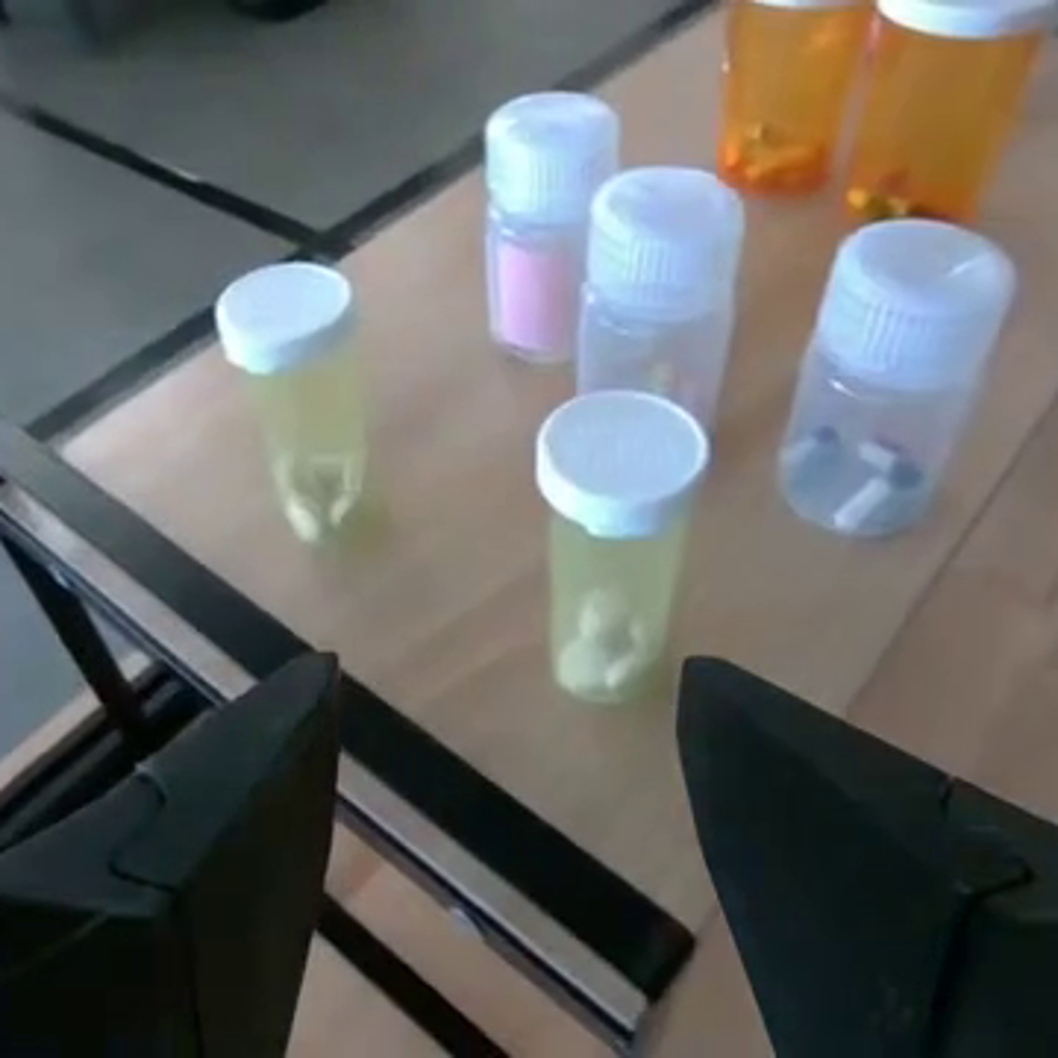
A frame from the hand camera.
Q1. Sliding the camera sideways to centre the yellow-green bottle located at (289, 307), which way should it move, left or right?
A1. Left.

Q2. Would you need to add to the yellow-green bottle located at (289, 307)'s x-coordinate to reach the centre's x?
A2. Yes.

